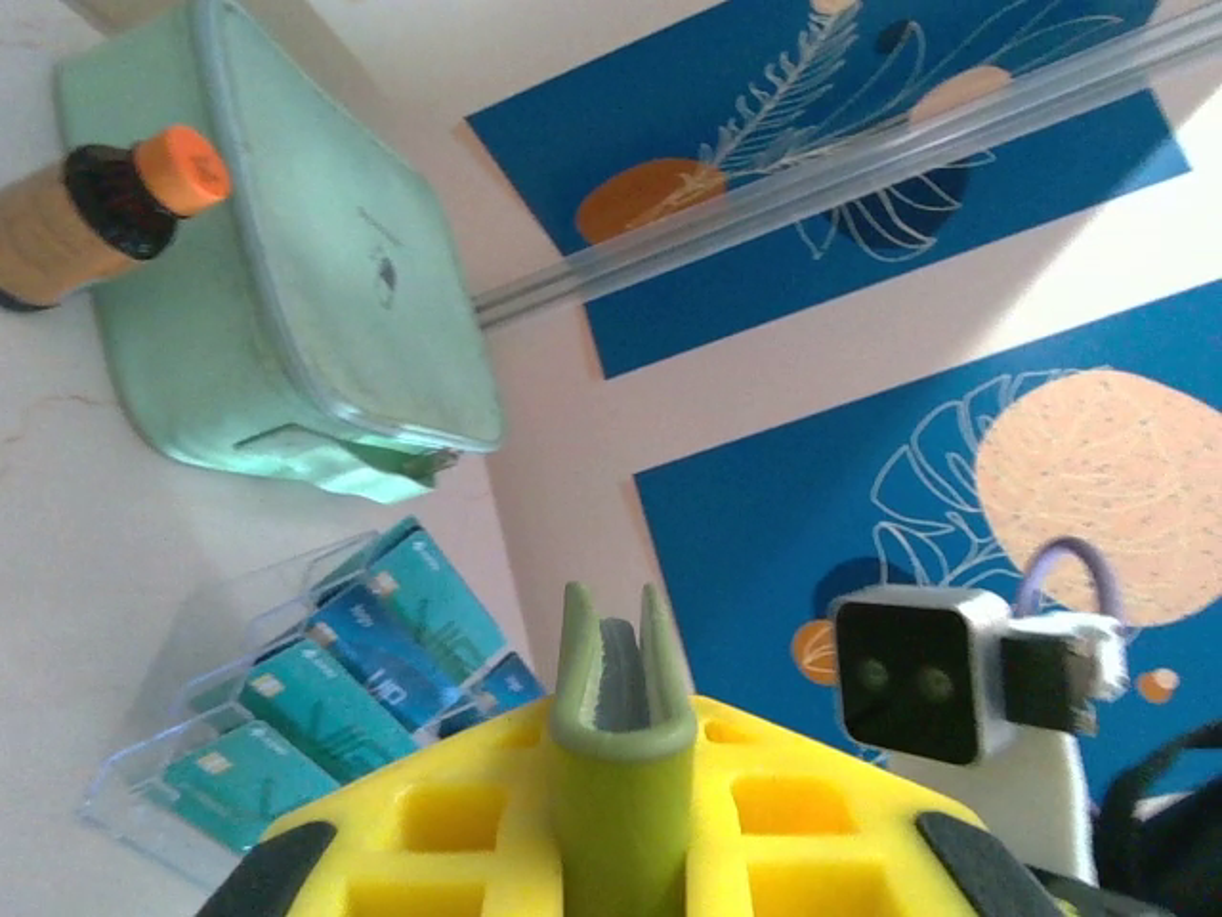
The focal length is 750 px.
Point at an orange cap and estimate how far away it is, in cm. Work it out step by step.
Position in the image: (180, 167)
Endpoints: (147, 188), (217, 153)
Size in the image = sqrt((217 - 147)**2 + (188 - 153)**2) = 78 px
Real size ~ 3.0 cm
Depth = focal length * real size / size in the image = 750 * 3.0 / 78 = 28.8 cm
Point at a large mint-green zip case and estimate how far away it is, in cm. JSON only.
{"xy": [298, 342], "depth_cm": 32.6}
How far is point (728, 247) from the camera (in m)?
0.832
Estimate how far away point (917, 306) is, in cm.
77.5
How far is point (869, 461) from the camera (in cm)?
75.7
